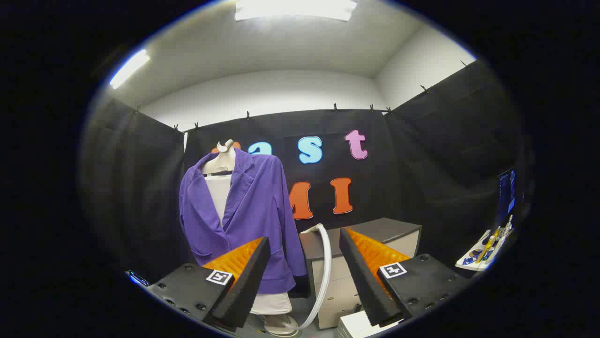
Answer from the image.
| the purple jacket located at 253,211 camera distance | 17.9 inches |
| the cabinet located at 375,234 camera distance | 23.4 inches |
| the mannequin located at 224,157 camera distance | 20.7 inches |
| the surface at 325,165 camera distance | 45.6 inches |
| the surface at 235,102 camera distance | 66.8 inches |
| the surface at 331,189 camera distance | 44.8 inches |
